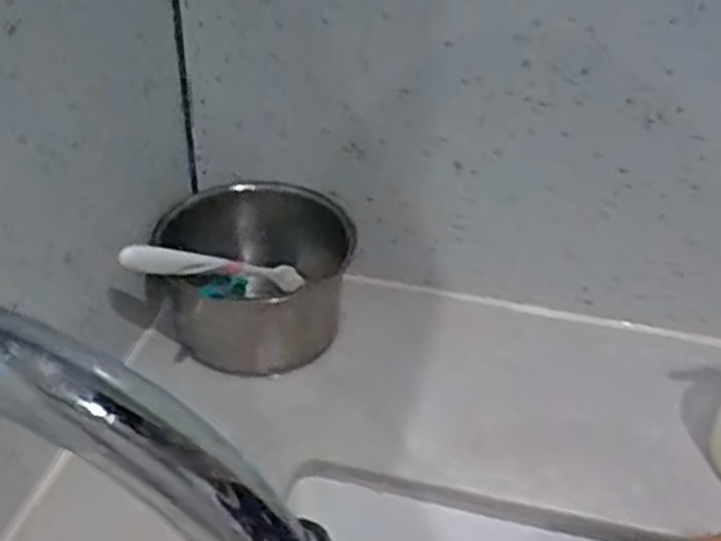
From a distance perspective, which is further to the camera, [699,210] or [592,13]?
[699,210]

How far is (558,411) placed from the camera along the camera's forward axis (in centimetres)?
55.1

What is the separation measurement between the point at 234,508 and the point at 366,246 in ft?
1.594

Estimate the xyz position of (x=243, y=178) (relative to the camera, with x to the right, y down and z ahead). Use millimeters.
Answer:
(-87, -69, 616)

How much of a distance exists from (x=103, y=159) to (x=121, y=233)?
0.168 ft

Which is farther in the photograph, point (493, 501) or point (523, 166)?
point (523, 166)

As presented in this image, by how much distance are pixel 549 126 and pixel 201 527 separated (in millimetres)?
447

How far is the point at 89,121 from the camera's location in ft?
1.551

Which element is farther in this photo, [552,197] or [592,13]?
[552,197]

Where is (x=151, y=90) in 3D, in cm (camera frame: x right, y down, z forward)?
(-13.8, -11.8, 54.1)

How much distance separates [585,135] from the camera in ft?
1.777

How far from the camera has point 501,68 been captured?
1.733 feet

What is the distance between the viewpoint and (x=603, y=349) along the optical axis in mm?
608

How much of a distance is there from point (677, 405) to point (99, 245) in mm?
390

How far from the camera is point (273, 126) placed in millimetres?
584

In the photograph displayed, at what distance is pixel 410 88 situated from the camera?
0.549 m

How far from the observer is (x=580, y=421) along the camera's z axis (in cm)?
54.5

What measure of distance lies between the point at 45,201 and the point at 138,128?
0.348ft

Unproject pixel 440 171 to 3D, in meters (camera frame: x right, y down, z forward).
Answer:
(0.057, -0.070, 0.580)

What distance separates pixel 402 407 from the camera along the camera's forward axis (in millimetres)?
546

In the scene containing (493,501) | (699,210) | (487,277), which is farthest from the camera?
(487,277)

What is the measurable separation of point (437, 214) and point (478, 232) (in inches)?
1.31

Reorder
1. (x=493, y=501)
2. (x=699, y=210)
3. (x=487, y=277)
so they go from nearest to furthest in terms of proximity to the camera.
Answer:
(x=493, y=501)
(x=699, y=210)
(x=487, y=277)
